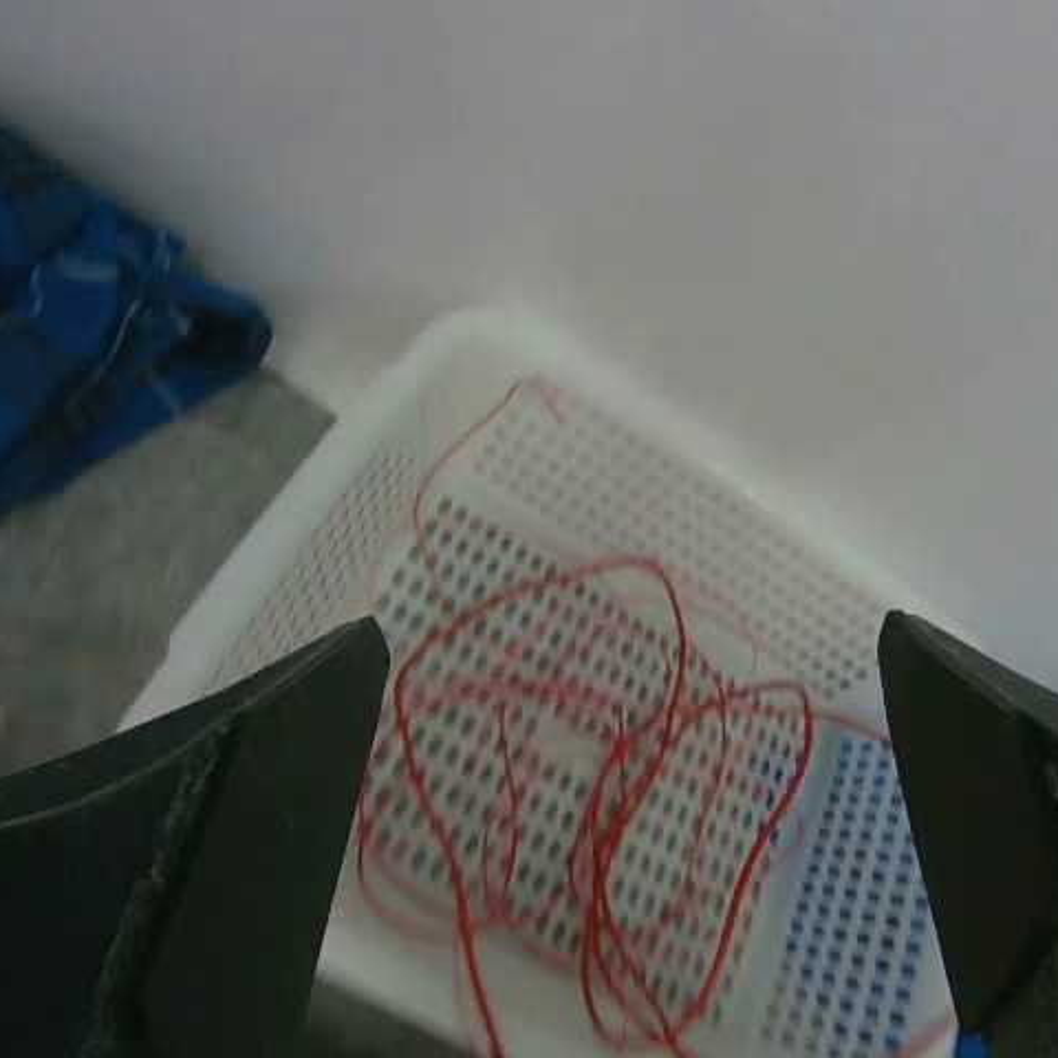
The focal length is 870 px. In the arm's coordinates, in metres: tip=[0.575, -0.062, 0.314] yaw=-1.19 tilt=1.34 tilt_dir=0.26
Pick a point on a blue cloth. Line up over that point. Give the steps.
Blue cloth: pixel (71, 336)
Going straight down, the gripper lands at: (327, 816)
Gap right in the image ≈ -0.137 m
Gap up in the image ≈ 0.173 m
Image right, in the arm's axes = (cos(yaw), sin(yaw)) = (cos(-1.19), sin(-1.19)) = (0.372, -0.928)
Image up, in the arm's axes = (-sin(yaw), cos(yaw)) = (0.928, 0.372)
Move = gap right × image right + gap up × image up = -0.137 × (0.372, -0.928) + 0.173 × (0.928, 0.372) = (0.110, 0.191) m
New position = tip + move = (0.575, -0.062) + (0.110, 0.191) = (0.685, 0.129) m
Length of the move = √(0.110² + 0.191²) = 0.220 m
Already lined up (within 0.02 m)? 0.220 ≥ 0.02, so no
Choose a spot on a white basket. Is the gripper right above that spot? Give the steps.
White basket: pixel (836, 975)
Going straight down, the gripper lands at: (327, 816)
Gap right in the image ≈ 0.232 m
Gap up in the image ≈ -0.065 m
Image right, in the arm's axes = (cos(yaw), sin(yaw)) = (cos(-1.19), sin(-1.19)) = (0.372, -0.928)
Image up, in the arm's axes = (-sin(yaw), cos(yaw)) = (0.928, 0.372)
Move = gap right × image right + gap up × image up = 0.232 × (0.372, -0.928) + (-0.065) × (0.928, 0.372) = (0.026, -0.239) m
New position = tip + move = (0.575, -0.062) + (0.026, -0.239) = (0.601, -0.301) m
Length of the move = √(0.026² + (-0.239)²) = 0.240 m
Lined up (within 0.02 m)? 0.240 ≥ 0.02, so no
